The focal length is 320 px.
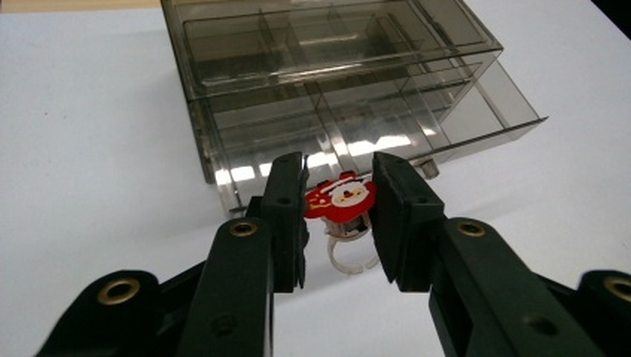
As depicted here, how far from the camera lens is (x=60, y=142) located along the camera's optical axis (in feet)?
0.826

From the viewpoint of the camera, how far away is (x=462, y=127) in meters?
0.280

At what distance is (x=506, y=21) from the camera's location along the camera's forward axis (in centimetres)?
44.5

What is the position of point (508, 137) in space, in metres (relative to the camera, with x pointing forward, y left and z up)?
(0.231, -0.139, 0.030)

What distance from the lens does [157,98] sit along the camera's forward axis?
0.287 m

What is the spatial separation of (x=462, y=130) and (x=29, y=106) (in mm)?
362

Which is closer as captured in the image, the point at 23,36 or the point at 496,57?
the point at 496,57

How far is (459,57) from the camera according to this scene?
0.238 m

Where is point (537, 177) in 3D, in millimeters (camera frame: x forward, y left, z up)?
(328, -228, 1)

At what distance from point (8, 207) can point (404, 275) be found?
0.898ft

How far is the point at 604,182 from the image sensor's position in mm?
344

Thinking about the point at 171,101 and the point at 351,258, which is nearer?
the point at 351,258

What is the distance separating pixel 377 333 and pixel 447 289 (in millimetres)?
181

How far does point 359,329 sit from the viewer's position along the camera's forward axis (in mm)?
232

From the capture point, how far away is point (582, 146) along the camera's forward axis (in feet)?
1.188

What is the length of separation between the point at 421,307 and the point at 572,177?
232 mm

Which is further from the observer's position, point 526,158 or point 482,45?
point 526,158
